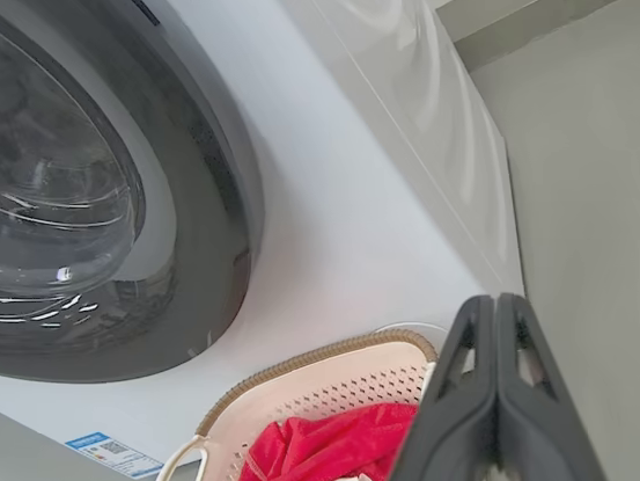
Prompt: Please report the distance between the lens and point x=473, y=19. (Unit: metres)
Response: 1.198 metres

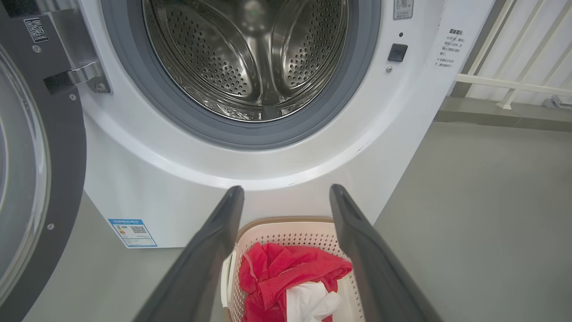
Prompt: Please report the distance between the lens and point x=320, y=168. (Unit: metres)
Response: 0.416 metres

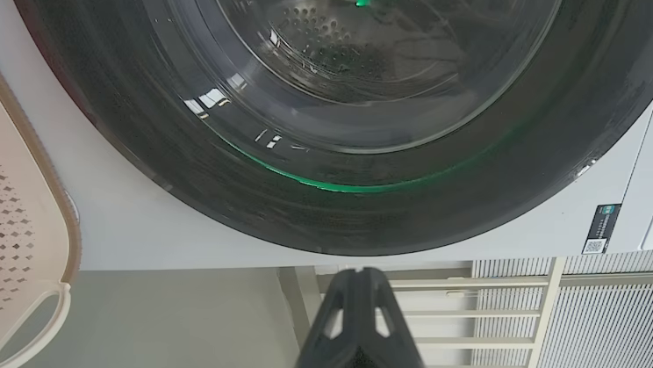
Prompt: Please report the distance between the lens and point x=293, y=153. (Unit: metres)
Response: 0.440 metres

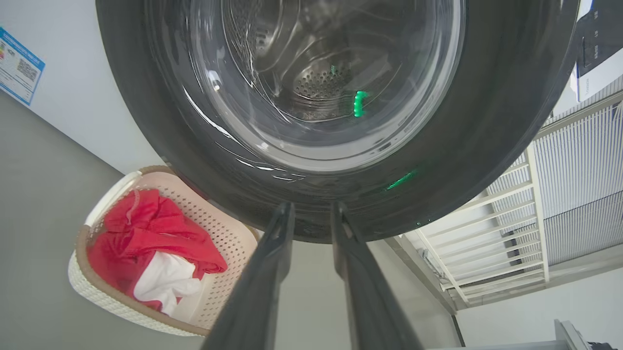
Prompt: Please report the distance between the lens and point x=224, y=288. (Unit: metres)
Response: 0.517 metres

